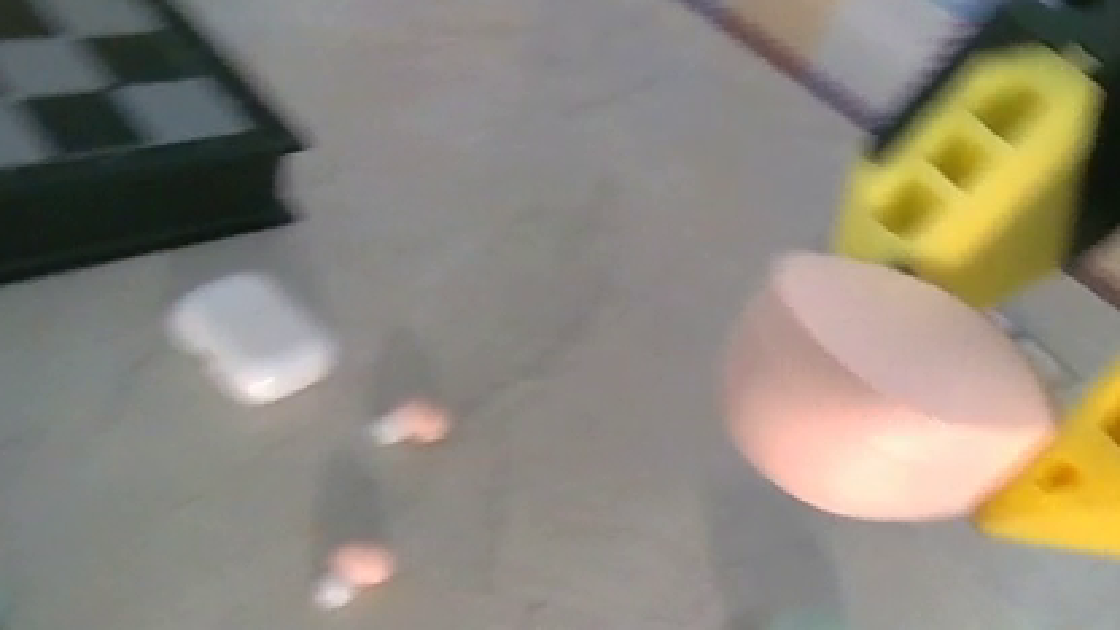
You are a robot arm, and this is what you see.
Input: From the camera's own point of view, is the white case near (265, 351) toward its left or right?
Output: Left.
Input: Which way should the wrist camera pan, left or right, to bring the white case near (265, 351) to the middle of the image?
Output: Left.
